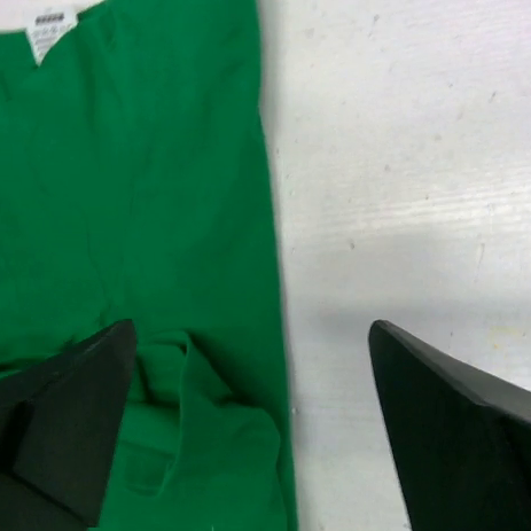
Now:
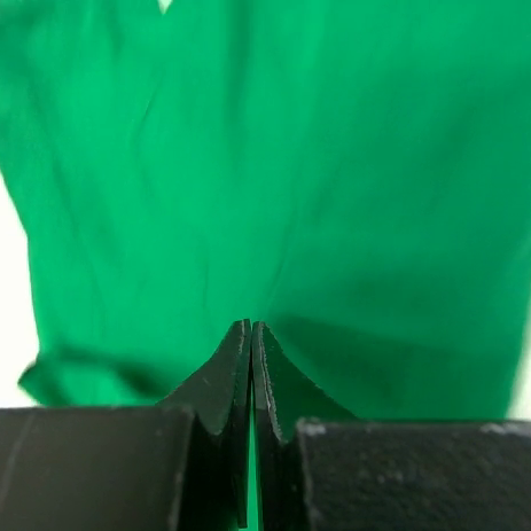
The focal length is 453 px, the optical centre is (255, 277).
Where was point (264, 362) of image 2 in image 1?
on the gripper
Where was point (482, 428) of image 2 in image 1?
on the gripper
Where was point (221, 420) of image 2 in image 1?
on the gripper
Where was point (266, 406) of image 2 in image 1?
on the gripper
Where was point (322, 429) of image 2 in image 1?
on the gripper
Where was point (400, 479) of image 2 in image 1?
on the gripper
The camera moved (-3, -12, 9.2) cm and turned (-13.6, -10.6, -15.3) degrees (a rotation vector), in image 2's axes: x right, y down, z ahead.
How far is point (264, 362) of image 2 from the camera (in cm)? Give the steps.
In image 1: it moves with the camera, so can't triangulate
Estimated depth ≈ 10.5 cm
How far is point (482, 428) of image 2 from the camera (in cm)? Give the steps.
In image 1: it moves with the camera, so can't triangulate
Estimated depth ≈ 3.3 cm
